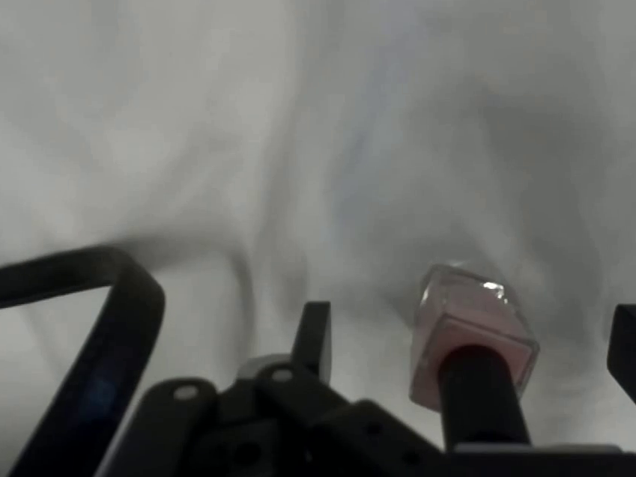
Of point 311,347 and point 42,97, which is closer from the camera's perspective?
point 311,347

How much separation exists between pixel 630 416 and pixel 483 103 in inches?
4.59

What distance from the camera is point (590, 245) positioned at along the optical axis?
0.16 m

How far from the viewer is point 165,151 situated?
7.10 inches

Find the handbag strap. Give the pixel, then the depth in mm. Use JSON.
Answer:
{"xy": [111, 341], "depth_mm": 141}

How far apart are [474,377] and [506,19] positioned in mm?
98

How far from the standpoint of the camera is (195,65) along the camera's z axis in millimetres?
171

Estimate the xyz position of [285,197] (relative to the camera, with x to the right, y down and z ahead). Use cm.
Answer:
(-1.0, -1.3, 17.7)

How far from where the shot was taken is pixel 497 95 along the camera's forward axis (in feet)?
0.51

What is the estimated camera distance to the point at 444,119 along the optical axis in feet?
0.53

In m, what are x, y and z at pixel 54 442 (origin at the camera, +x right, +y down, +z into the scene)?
(-0.056, 0.044, 0.124)

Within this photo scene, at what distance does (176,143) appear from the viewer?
0.18 metres

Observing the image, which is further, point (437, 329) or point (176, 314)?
point (176, 314)

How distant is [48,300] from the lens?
206 mm

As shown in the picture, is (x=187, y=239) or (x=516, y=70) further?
(x=187, y=239)

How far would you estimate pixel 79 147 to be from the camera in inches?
7.30

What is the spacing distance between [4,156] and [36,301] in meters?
0.05

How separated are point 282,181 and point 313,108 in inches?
0.98
